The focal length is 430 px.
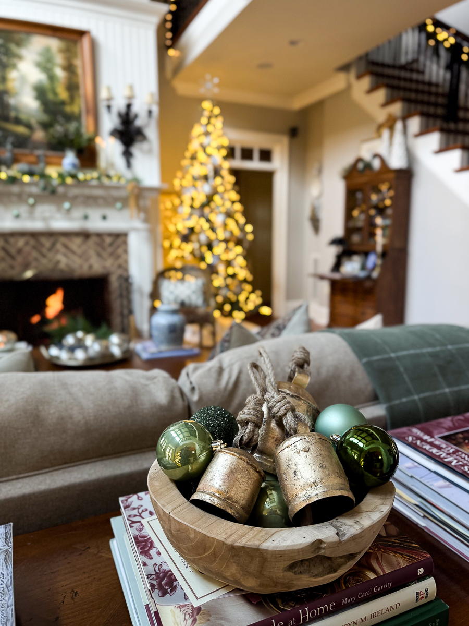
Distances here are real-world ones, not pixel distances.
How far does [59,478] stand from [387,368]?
2.39ft

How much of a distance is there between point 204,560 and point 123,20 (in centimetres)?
485

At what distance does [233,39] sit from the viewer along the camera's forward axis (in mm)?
3947

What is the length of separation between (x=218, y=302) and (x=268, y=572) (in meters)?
4.59

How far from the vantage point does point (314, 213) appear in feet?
19.7

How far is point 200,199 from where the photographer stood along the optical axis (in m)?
4.77

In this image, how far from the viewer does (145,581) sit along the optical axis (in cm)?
48

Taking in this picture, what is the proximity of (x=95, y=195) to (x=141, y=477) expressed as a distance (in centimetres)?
382

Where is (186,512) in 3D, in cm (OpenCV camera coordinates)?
(-5, 19, 41)

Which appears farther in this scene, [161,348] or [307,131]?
[307,131]

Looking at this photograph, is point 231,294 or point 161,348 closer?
point 161,348

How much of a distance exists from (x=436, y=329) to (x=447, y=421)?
421 mm

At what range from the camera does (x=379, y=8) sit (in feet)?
10.9

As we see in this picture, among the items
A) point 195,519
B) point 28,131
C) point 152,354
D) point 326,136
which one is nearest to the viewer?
point 195,519

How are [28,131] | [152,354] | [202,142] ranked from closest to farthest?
[152,354]
[28,131]
[202,142]

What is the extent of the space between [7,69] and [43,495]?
14.2 feet

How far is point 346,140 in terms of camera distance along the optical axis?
5.32 m

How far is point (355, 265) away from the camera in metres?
4.71

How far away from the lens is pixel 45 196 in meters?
3.95

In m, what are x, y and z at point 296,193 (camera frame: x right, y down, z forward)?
(0.89, -1.70, 6.19)

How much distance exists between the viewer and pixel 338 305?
501cm

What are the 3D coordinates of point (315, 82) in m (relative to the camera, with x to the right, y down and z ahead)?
(0.98, -2.81, 5.27)

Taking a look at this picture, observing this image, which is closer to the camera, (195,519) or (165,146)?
(195,519)
